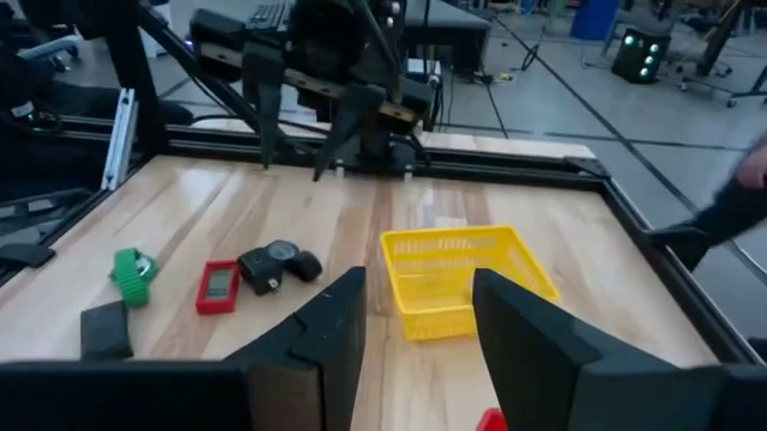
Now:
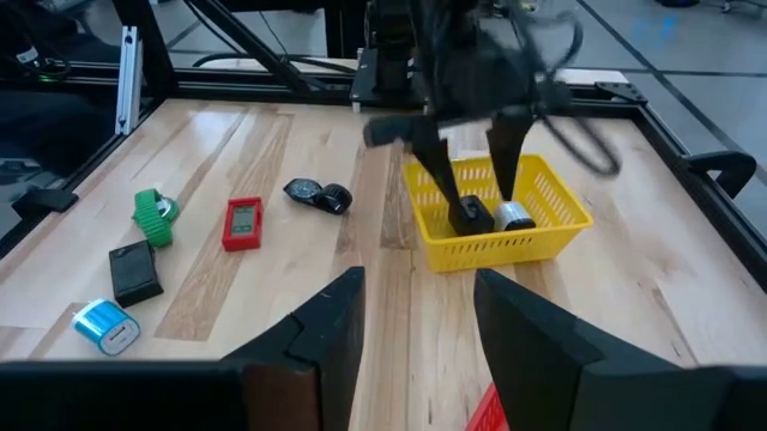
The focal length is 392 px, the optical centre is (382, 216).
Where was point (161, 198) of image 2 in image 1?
[140, 256]
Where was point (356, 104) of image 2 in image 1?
[340, 169]
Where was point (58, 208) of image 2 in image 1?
[32, 264]
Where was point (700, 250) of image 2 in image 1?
[662, 323]
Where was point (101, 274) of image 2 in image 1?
[71, 334]
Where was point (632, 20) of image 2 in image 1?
[601, 93]
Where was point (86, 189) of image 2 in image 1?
[65, 245]
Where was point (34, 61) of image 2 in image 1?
[28, 115]
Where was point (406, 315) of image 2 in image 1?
[379, 385]
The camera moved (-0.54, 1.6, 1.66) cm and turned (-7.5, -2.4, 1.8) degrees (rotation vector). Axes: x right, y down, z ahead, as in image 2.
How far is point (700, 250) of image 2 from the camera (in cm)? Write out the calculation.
Match in image 1: (662, 323)
Lens distortion: small
Without the rotation = (662, 323) rotated by (7.5, 2.4, -1.8) degrees = (682, 263)
Shift in x = 682 - 700 = -18 px
Pixels from centre = 682 - 382 = 300 px
Depth = (focal length × move right - pixels from centre × move ahead) / shift = (392 × (-0.54) - 300 × 1.66) / (-18) = (-211.68 - 498) / (-18) = -709.68 / (-18) = 39.4 cm
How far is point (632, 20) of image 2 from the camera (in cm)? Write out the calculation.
Match in image 1: (601, 93)
Lens distortion: small
Without the rotation = (601, 93) rotated by (7.5, 2.4, -1.8) degrees = (631, 22)
Shift in y = 22 - 20 = 2 px, too small to triangulate
Depth ≈ 367.7 cm
